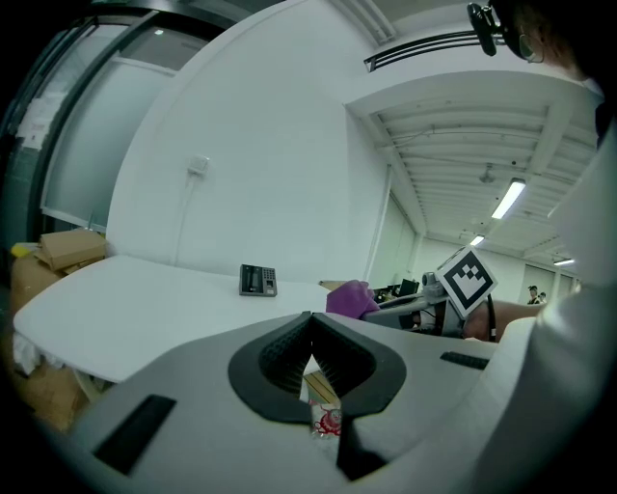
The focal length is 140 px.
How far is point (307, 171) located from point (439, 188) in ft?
9.529

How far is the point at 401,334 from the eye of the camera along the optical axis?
0.067 metres

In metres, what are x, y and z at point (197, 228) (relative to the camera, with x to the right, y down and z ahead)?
(-0.576, -0.094, 0.631)

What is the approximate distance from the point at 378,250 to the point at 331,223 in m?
1.672

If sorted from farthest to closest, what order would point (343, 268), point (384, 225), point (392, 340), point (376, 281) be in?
1. point (376, 281)
2. point (384, 225)
3. point (343, 268)
4. point (392, 340)

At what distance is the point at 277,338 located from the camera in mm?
66

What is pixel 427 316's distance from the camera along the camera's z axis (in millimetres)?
152

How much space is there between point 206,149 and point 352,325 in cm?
91.7

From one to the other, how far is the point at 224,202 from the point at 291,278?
0.708 m

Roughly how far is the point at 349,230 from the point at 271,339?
1.509 m

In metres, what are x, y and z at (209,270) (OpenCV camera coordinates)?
(-0.553, 0.134, 0.704)

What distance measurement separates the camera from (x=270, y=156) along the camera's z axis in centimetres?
79.9

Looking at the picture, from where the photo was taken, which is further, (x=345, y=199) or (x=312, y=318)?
(x=345, y=199)

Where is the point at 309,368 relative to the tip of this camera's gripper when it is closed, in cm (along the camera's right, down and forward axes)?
(-0.8, 22.7, 16.8)

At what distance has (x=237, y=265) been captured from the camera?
0.807m

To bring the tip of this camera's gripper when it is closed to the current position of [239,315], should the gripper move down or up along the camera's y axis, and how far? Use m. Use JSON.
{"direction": "down", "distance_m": 0.162}

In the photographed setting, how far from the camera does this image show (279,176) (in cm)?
86.7

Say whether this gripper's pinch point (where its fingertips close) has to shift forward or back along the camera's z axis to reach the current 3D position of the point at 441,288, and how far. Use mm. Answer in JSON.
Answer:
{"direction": "forward", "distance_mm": 38}

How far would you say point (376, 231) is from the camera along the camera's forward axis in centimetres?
192.4

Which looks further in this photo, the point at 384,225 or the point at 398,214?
the point at 398,214

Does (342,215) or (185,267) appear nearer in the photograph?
(185,267)

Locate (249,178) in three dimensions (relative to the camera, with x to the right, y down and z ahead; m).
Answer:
(-0.348, -0.393, 0.752)

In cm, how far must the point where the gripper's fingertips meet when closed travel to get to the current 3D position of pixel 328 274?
131.6

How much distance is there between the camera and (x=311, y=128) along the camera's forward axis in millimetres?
933

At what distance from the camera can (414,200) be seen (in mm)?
2753

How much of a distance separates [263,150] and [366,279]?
6.256 feet

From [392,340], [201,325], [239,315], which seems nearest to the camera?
[392,340]
